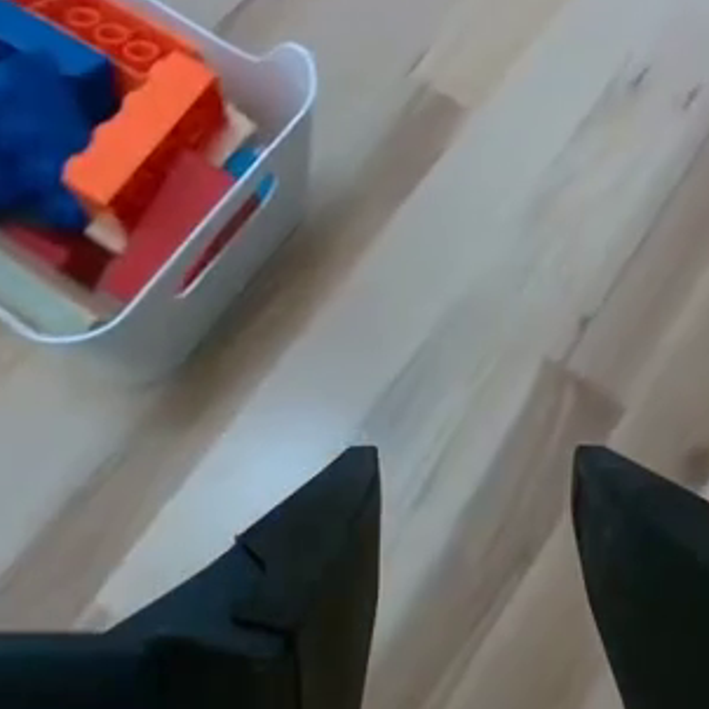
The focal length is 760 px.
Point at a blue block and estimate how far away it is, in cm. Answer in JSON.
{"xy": [3, 29], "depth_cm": 29.4}
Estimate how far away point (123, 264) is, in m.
0.27
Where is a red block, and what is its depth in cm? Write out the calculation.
Location: (196, 184)
Endpoints: (103, 291), (211, 164)
Size in the image = sqrt((211 - 103)^2 + (291 - 164)^2) = 167 px
True size ≈ 6.0 cm
Distance = focal length * true size / size in the image = 760 * 6.0 / 167 = 27.3 cm
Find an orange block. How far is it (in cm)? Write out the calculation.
Location: (170, 120)
Endpoints: (86, 206), (211, 72)
Size in the image = sqrt((211 - 86)^2 + (206 - 72)^2) = 183 px
True size ≈ 6.6 cm
Distance = focal length * true size / size in the image = 760 * 6.6 / 183 = 27.4 cm
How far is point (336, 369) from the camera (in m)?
0.32
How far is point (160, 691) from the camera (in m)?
0.04
